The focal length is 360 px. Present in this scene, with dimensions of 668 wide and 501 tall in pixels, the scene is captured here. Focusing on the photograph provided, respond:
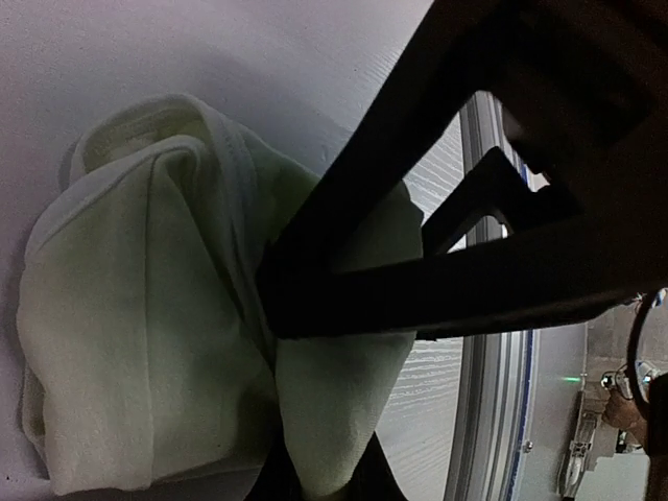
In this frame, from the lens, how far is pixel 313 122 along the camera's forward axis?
11.7 centimetres

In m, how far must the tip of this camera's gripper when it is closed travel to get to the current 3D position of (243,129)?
0.088

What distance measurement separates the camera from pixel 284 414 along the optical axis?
7.4 cm

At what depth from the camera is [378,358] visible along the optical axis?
0.259ft

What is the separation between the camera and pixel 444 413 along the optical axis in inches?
6.30

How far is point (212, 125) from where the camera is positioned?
8.5 cm

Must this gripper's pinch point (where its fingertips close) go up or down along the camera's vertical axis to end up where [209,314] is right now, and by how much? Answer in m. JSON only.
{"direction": "up", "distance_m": 0.036}

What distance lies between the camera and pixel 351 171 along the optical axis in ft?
0.205

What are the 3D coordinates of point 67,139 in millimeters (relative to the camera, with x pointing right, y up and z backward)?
(-59, 24, -64)

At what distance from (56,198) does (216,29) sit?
0.227 feet

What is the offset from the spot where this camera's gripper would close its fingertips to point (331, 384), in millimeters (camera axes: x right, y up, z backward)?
(2, 22, 20)

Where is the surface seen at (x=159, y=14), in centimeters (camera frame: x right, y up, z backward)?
(-4.7, 6.6, -8.0)

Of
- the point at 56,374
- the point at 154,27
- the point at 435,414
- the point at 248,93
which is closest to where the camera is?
the point at 56,374

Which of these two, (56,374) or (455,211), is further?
(455,211)

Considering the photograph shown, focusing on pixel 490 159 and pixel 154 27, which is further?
pixel 490 159

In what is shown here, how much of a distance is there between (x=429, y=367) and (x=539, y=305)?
123 mm

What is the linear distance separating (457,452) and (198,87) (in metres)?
0.213

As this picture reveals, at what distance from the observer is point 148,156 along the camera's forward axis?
7.4cm

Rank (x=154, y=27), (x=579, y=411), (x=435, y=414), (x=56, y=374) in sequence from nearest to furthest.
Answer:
(x=56, y=374) < (x=154, y=27) < (x=435, y=414) < (x=579, y=411)

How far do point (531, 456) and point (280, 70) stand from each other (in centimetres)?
35.6

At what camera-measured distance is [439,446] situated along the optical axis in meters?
0.156

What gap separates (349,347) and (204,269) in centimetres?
3.8

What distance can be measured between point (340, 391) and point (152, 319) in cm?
4.4

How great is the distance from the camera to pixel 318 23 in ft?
0.411

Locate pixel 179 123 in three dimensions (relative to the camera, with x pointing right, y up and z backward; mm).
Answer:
(-37, 30, -82)

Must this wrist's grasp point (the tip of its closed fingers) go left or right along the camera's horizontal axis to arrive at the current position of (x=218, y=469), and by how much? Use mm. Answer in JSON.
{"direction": "left", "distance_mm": 28}
